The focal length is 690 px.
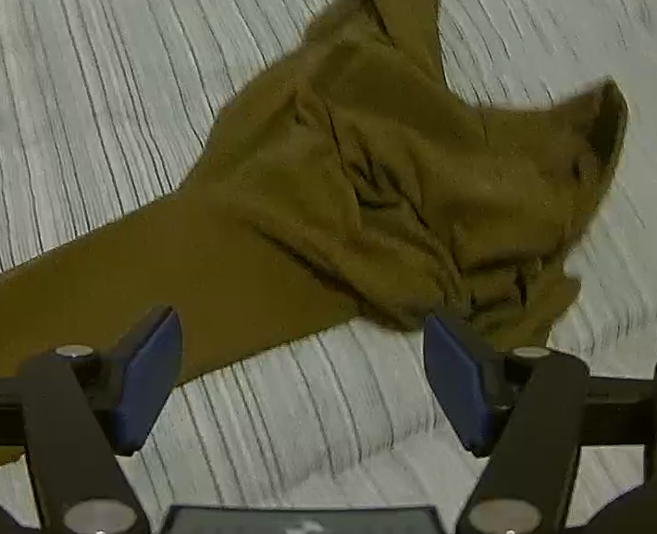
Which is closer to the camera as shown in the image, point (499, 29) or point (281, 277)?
point (281, 277)

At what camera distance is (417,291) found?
43.1 cm

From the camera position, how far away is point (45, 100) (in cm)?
46.4

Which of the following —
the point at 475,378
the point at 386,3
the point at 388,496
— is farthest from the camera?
the point at 386,3

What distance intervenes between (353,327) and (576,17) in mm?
397

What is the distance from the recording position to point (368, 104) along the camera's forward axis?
1.564 ft

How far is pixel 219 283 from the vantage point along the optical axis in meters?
0.423

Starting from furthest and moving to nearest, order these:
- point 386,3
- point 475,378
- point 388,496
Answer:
point 386,3 > point 388,496 > point 475,378

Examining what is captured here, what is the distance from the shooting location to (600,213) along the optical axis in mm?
501

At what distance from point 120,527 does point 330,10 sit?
0.534 metres

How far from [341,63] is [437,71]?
89 millimetres

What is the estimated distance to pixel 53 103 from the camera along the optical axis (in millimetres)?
464

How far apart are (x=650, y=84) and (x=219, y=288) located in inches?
17.29

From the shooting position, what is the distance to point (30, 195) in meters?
0.429

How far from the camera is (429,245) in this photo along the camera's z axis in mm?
446

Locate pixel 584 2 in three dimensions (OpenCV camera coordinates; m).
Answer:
(0.256, -0.255, 0.620)

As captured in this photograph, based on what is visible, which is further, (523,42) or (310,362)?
(523,42)

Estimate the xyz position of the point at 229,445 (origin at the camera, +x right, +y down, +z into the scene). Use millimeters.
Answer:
(-54, 101, 380)

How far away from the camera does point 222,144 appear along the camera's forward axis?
0.467m

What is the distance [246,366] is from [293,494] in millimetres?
81

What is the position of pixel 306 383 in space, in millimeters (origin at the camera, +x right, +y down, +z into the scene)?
(-12, 69, 405)

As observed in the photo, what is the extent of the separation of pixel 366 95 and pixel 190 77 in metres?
0.132

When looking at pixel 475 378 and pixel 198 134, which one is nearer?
pixel 475 378
